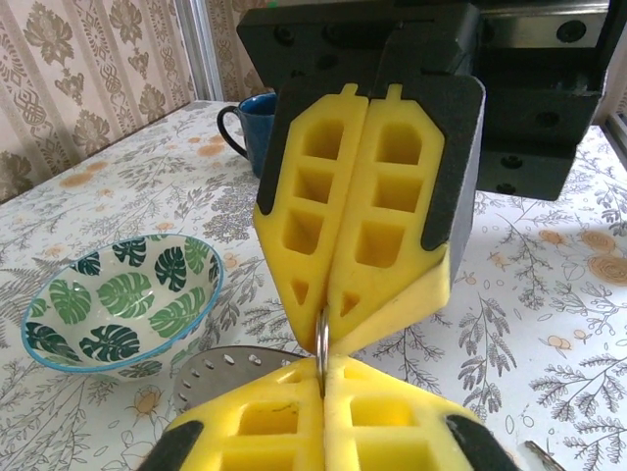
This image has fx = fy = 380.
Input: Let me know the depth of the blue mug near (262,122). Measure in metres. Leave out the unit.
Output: 0.416
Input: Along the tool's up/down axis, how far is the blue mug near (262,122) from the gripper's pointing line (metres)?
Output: 0.002 up
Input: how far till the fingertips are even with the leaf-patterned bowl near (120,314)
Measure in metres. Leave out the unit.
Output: 0.162
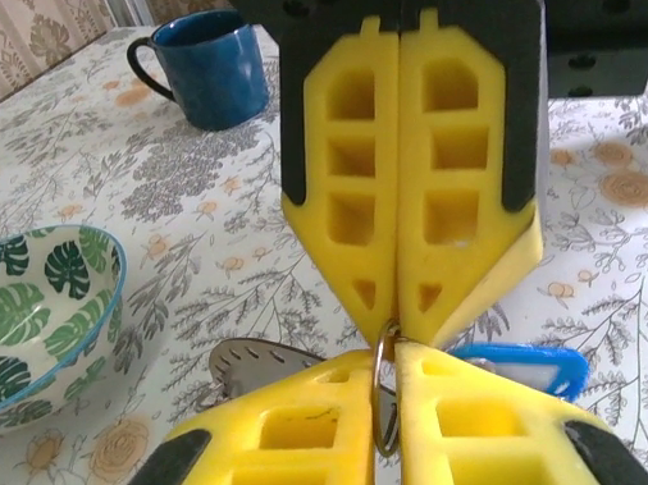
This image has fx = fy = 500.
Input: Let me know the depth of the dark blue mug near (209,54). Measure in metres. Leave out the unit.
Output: 0.413
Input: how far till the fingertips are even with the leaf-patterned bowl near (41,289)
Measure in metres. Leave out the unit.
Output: 0.168
